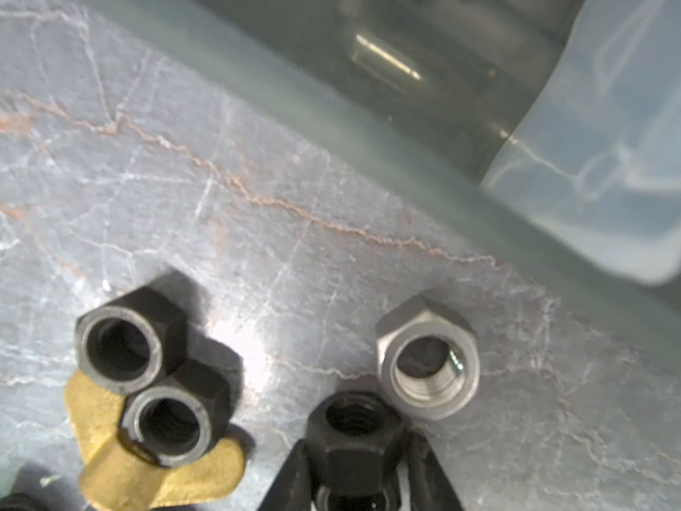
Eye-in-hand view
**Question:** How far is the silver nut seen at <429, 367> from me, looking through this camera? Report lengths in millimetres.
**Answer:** 92 millimeters.

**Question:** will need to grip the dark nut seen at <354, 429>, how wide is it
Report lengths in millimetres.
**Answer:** 24 millimeters.

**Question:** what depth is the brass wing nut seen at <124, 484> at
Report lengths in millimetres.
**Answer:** 81 millimeters.

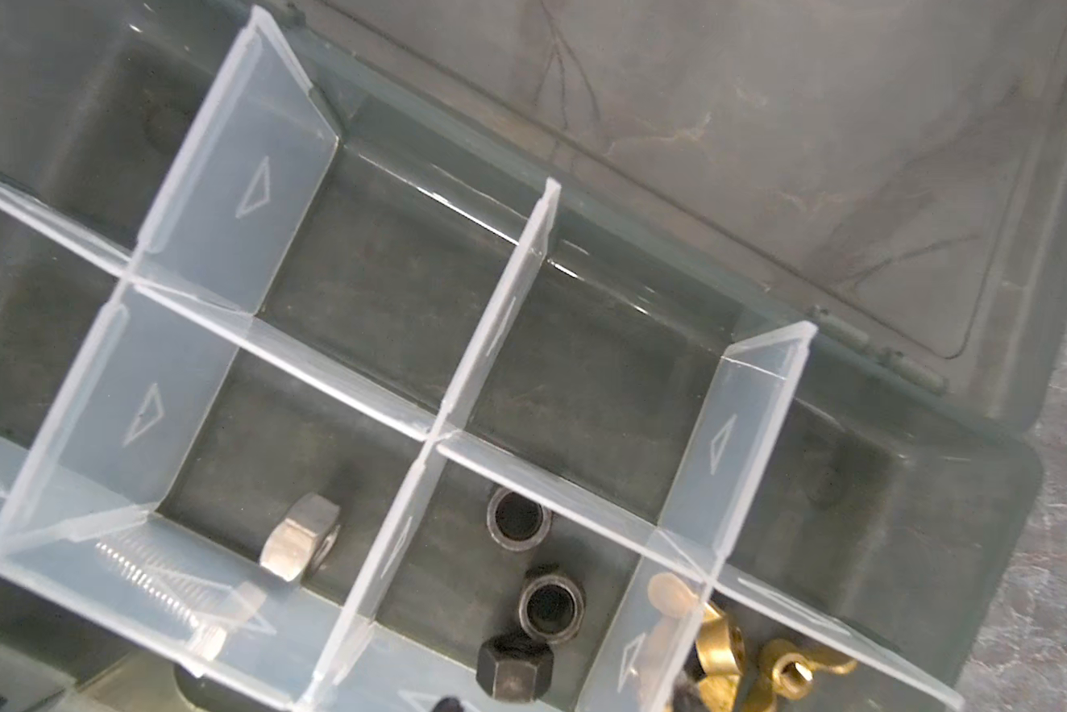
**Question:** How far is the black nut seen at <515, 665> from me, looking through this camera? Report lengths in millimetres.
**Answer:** 160 millimeters.

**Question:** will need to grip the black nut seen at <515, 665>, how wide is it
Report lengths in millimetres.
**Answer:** 22 millimeters.

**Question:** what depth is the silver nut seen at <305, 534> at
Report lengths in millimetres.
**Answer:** 152 millimeters.

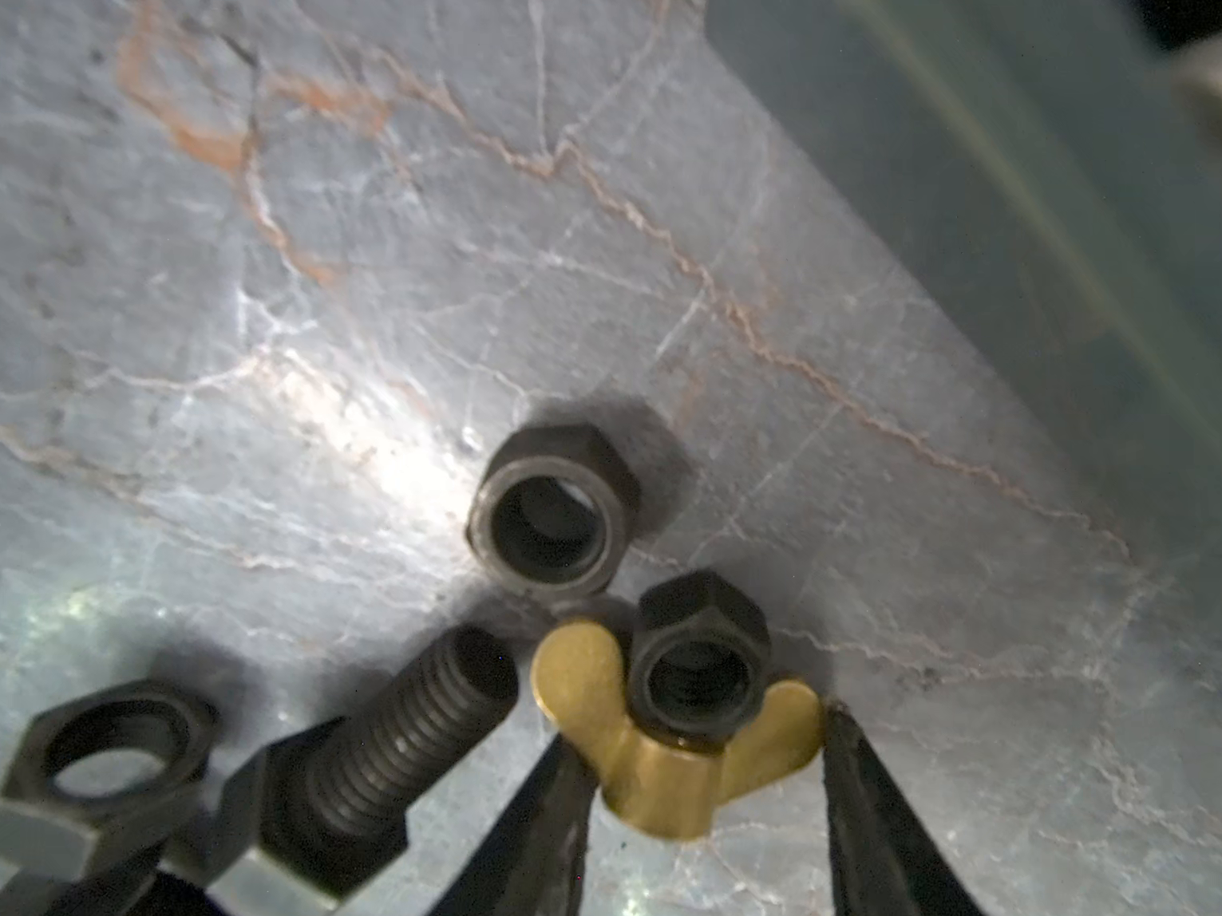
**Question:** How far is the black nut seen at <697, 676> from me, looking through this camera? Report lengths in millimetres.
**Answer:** 88 millimeters.

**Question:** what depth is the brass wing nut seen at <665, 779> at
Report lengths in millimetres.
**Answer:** 83 millimeters.

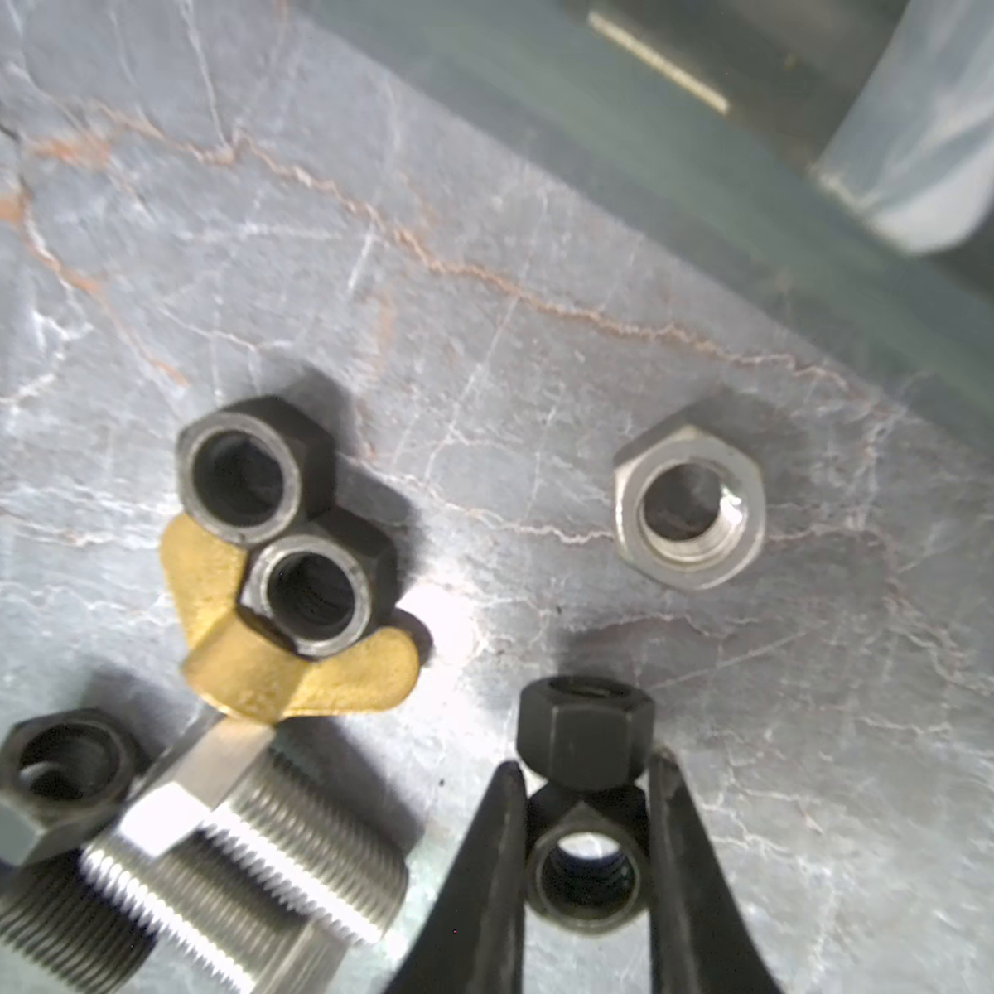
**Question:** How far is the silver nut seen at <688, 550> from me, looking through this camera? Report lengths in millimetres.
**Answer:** 95 millimeters.

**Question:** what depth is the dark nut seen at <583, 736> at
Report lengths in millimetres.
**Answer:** 88 millimeters.

